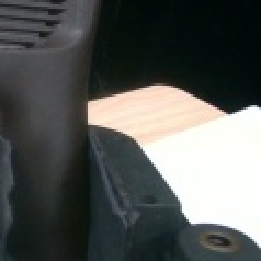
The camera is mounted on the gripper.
please estimate depth for the spot at pixel (231, 121)
I need it in m. Reply in plain English.
About 0.476 m.

please estimate depth for the spot at pixel (80, 163)
I need it in m. Reply in plain English.
About 0.086 m.

please estimate depth for the spot at pixel (9, 57)
I need it in m. Reply in plain English.
About 0.079 m.

